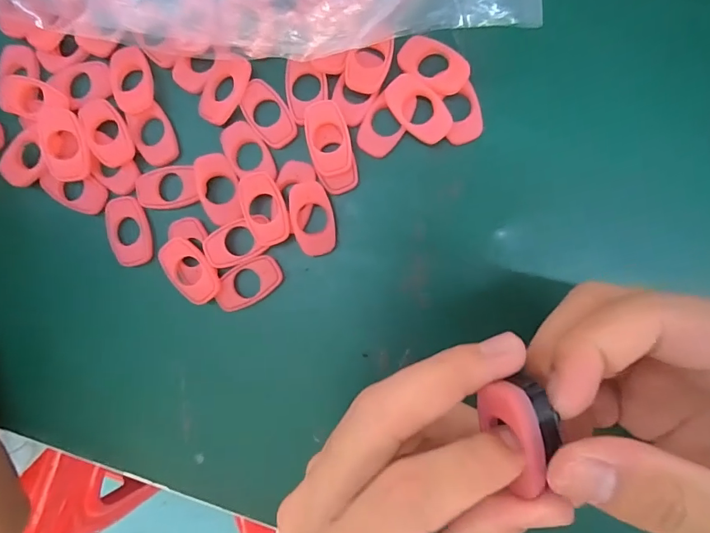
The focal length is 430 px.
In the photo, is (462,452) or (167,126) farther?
(167,126)

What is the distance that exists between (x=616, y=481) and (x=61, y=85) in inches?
10.30

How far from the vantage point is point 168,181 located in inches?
8.04

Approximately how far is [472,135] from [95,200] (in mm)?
177

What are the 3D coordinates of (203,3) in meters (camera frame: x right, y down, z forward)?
(-0.068, -0.118, 0.196)

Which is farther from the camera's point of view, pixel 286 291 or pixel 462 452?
pixel 286 291

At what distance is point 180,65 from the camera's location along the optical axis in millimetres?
199

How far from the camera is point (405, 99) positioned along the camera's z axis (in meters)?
0.187

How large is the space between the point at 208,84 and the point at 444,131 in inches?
4.24

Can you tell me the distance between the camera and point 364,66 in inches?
7.39

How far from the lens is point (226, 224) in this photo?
196mm

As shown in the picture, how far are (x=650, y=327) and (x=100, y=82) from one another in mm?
236

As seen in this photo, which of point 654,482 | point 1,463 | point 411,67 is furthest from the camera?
point 1,463

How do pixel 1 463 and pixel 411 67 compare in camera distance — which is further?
pixel 1 463

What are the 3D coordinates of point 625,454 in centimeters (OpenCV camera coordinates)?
(6.4, 4.5, 10.3)

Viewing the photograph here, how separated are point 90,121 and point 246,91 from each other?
0.243ft

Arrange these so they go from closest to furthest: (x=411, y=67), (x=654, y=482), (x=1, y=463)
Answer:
(x=654, y=482) → (x=411, y=67) → (x=1, y=463)

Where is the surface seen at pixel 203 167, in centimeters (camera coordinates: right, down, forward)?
(-6.8, -4.4, 19.5)

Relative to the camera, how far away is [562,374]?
0.375 feet

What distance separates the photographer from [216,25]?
0.196 metres

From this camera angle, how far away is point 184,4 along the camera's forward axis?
0.197 meters

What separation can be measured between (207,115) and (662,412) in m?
0.211

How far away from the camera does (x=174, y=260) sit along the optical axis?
197 mm
